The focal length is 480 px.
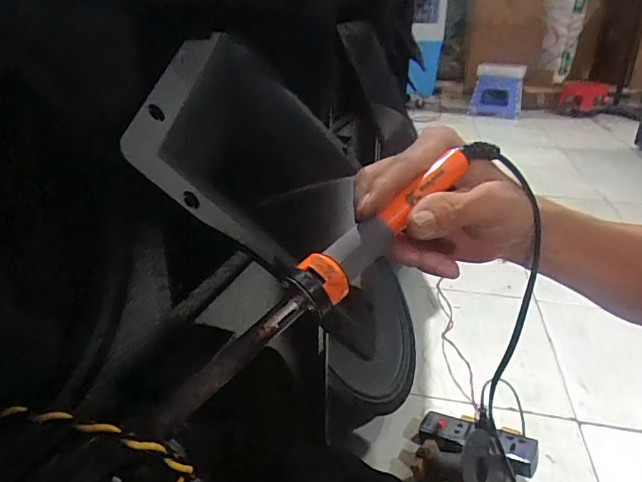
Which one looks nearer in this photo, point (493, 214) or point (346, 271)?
point (346, 271)

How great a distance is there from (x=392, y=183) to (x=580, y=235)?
0.171 m

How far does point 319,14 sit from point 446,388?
2.192 feet

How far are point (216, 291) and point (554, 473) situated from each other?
0.699 meters

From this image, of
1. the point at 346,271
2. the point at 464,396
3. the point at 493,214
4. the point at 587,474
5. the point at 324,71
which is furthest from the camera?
the point at 464,396

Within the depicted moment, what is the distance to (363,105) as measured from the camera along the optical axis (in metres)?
0.753

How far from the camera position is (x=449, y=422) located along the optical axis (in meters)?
0.778

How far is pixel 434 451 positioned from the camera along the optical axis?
0.707m

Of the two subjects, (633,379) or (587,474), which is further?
(633,379)

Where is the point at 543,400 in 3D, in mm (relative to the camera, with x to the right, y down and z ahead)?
(393, 282, 851)

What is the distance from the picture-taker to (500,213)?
0.260 metres

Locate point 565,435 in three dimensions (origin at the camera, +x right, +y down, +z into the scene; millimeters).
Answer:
(411, 327, 811)

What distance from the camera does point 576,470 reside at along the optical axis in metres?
0.758

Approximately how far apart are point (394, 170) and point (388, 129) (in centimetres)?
64.7

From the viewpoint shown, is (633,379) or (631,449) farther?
(633,379)

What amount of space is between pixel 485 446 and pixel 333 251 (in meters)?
0.577

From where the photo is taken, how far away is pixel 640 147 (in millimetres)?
2368

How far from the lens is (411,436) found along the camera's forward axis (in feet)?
2.631

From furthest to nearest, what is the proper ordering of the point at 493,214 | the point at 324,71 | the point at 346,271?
1. the point at 324,71
2. the point at 493,214
3. the point at 346,271

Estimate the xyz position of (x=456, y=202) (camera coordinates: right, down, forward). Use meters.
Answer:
(0.069, -0.020, 0.245)

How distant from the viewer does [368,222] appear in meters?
0.237

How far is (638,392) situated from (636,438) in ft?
0.461

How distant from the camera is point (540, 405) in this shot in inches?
33.31
